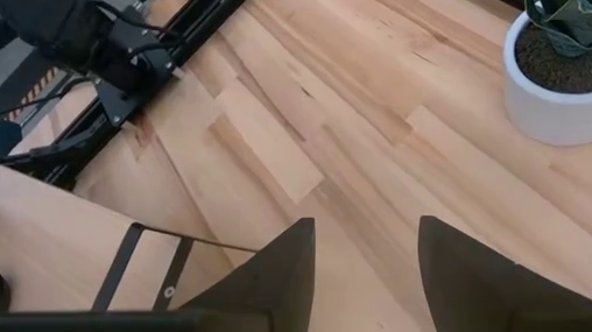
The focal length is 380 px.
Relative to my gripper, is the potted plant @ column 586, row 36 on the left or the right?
That's right.
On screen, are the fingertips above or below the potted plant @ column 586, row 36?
In the picture, the fingertips are below the potted plant @ column 586, row 36.
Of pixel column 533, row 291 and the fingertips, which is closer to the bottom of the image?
Pixel column 533, row 291 is nearer the bottom of the image than the fingertips.
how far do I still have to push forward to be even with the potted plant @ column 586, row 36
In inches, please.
5.6in forward.
